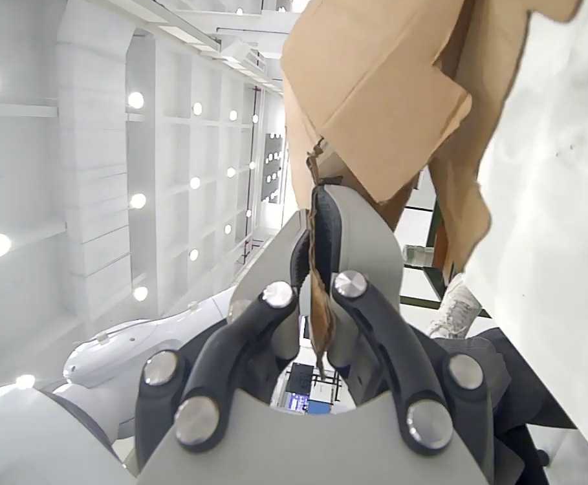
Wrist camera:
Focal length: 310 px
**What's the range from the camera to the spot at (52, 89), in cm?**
The depth is 352.2 centimetres.

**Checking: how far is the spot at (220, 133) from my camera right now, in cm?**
Roughly 561.6 centimetres from the viewpoint.

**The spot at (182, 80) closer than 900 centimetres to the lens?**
yes

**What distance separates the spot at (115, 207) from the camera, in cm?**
Approximately 421.0 centimetres.

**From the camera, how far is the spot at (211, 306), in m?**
The camera is 0.472 metres from the spot at (211, 306).

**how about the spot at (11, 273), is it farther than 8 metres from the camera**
no

